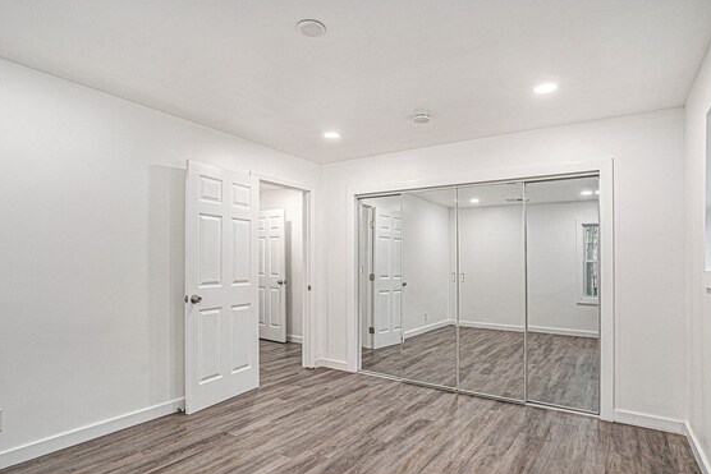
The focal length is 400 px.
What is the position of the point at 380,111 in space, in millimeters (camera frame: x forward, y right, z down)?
(3404, 216, -1048)

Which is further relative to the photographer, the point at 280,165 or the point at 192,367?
the point at 280,165

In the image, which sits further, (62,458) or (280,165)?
(280,165)

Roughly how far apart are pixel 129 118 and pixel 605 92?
11.9ft

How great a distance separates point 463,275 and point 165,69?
10.2 feet

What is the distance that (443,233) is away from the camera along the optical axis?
4.29m

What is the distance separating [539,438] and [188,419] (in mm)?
2780

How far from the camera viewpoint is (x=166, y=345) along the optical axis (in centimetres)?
348

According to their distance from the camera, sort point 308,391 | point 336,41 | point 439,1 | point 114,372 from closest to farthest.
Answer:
point 439,1
point 336,41
point 114,372
point 308,391

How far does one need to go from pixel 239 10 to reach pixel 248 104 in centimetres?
125

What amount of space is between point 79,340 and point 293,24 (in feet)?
8.51

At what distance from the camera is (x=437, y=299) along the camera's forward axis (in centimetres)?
432

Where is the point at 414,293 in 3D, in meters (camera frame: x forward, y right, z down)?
(4.52, 0.68, 0.64)

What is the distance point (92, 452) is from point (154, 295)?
1167 mm

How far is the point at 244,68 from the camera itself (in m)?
2.71

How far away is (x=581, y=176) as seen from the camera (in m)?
3.49

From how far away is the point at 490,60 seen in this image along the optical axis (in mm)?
2504

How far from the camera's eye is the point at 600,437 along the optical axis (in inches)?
114

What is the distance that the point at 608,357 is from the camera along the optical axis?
3227 millimetres

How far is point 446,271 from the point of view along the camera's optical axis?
4234 mm

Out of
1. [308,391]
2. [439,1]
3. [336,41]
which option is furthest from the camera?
[308,391]

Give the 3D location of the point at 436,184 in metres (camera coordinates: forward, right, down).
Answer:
(4.26, 0.87, -0.55)

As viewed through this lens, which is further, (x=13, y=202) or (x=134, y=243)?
(x=134, y=243)
